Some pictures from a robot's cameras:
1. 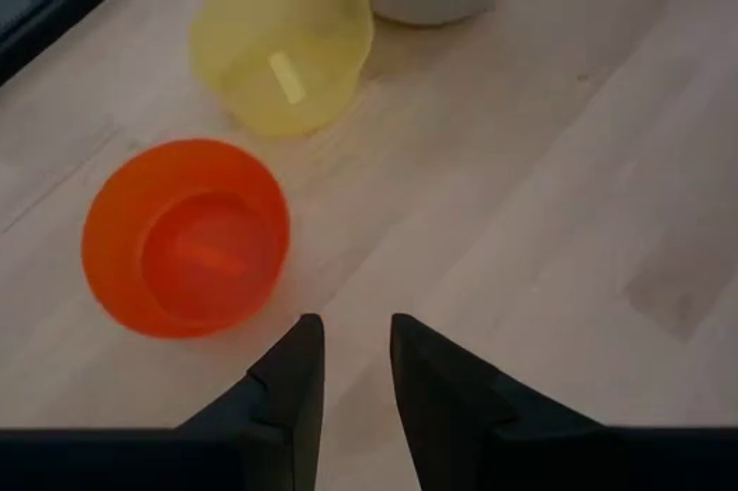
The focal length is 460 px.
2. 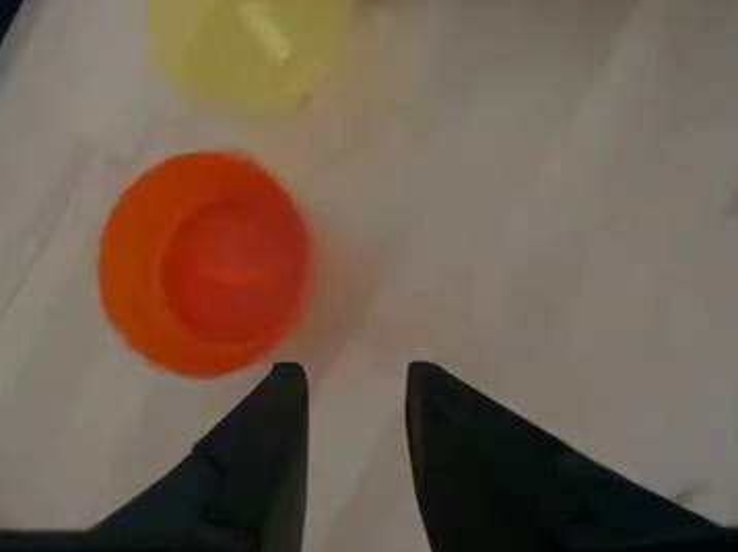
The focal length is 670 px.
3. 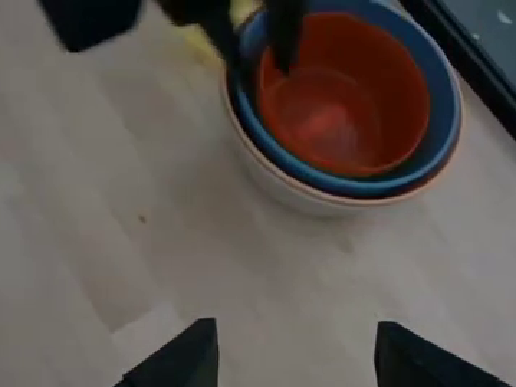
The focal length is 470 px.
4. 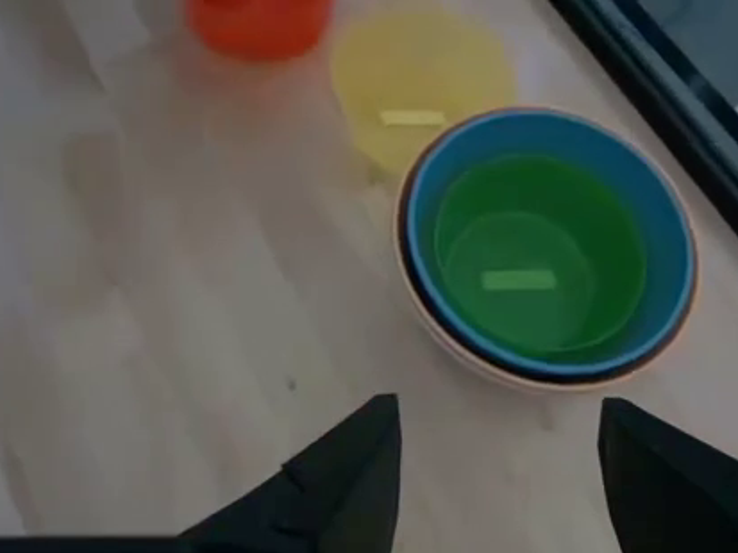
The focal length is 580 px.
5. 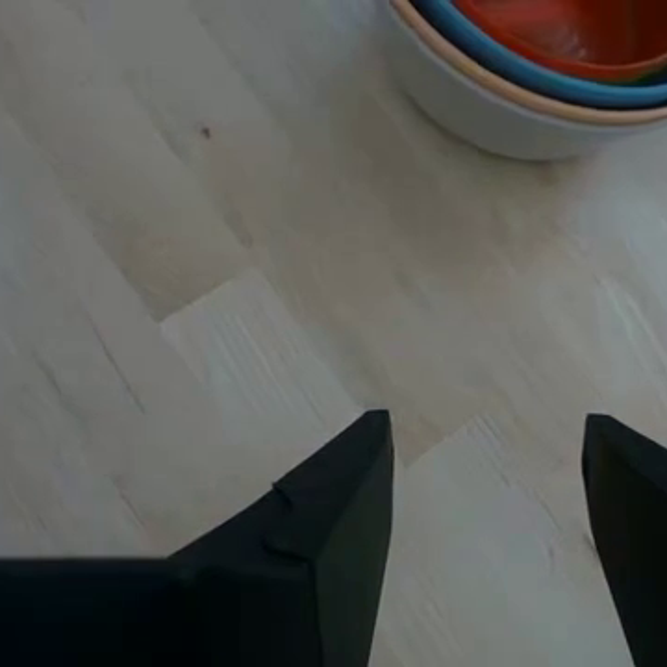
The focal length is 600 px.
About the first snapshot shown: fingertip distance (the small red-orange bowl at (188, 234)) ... 22 cm
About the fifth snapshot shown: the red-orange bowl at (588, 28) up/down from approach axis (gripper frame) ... 9 cm up
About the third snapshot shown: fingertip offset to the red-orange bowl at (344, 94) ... 7 cm to the right, then 5 cm up, then 29 cm forward
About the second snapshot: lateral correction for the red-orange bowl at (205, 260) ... Left
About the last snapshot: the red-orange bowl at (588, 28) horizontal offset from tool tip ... 7 cm to the right
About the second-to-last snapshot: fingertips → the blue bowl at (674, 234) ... 24 cm
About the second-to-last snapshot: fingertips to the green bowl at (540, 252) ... 27 cm
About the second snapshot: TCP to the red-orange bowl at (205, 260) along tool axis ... 27 cm
